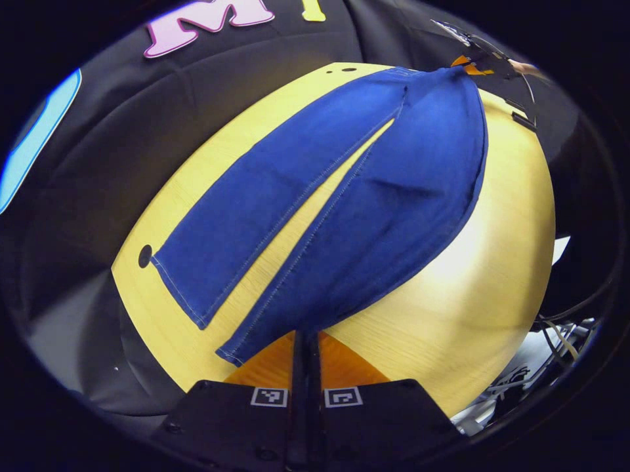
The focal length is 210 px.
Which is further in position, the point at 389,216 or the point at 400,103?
the point at 400,103

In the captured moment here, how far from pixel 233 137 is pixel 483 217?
1.789 ft

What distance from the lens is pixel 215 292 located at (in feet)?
0.876

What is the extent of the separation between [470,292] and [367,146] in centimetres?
29.3

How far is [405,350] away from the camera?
0.599ft

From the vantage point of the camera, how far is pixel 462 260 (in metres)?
0.206

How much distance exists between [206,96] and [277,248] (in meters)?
0.456

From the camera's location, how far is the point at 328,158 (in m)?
0.323

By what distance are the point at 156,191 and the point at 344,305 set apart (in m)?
0.542

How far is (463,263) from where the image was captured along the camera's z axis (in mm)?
204

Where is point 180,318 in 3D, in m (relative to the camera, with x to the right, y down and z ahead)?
(-0.217, 0.153, 0.265)

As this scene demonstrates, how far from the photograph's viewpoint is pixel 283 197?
30.9cm

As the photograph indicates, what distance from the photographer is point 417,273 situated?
0.705 ft

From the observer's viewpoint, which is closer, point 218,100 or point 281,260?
point 281,260

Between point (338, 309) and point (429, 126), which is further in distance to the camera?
point (429, 126)

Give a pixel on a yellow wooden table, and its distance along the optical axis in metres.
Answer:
(479, 275), 0.193 metres

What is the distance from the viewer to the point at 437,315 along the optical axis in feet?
0.621

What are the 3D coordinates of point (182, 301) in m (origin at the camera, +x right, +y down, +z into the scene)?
(-0.212, 0.120, 0.272)
